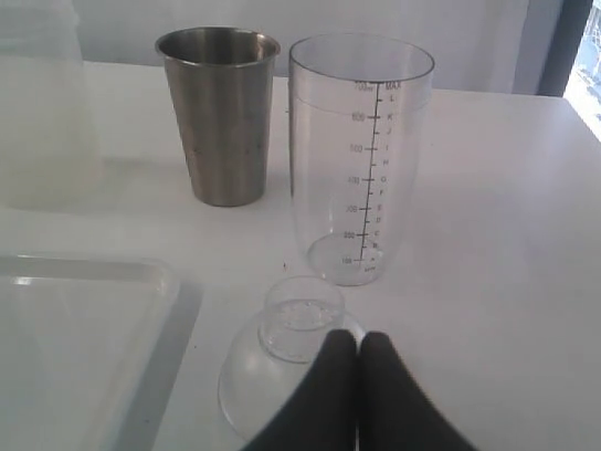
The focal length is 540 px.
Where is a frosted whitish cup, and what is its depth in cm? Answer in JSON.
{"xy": [39, 111], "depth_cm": 41.3}
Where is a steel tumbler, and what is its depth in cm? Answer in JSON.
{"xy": [219, 116], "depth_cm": 40.9}
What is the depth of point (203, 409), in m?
0.298
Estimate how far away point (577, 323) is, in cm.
37.2
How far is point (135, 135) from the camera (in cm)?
55.7
